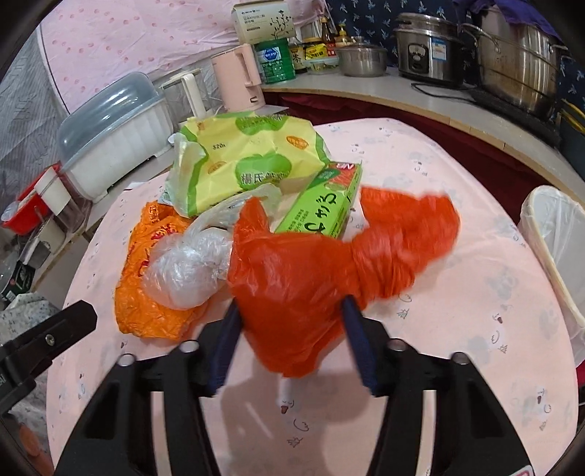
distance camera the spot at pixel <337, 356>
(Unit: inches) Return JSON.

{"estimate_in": 5.5}

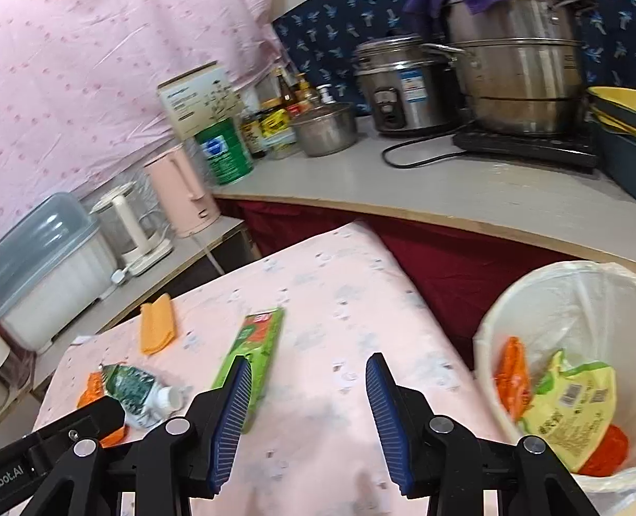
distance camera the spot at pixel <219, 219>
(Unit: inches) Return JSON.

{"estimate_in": 35.0}

